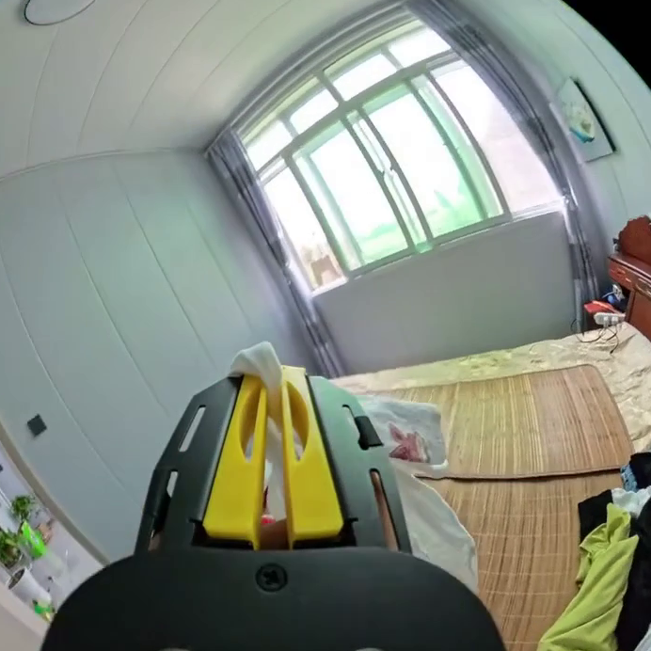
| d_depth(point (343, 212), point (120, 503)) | 1.31m. |
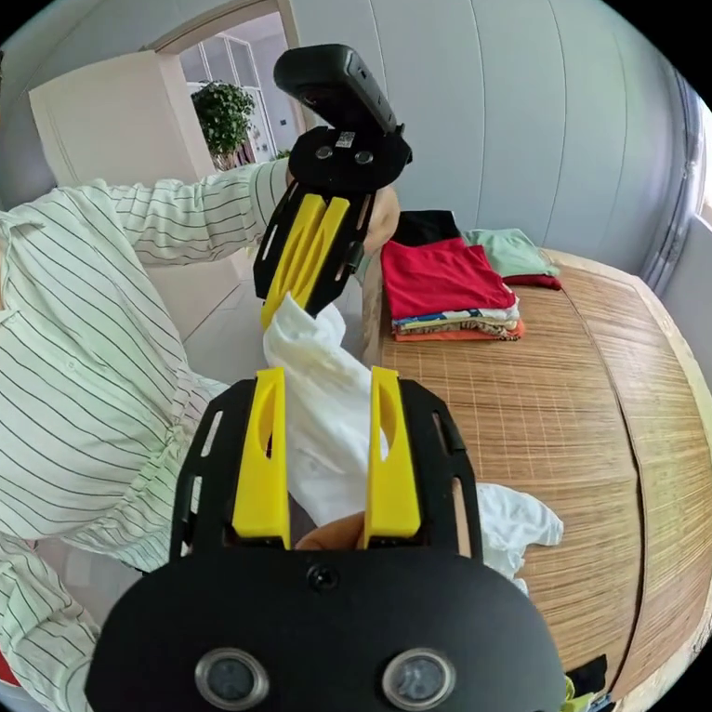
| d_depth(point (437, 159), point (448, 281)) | 0.64m. |
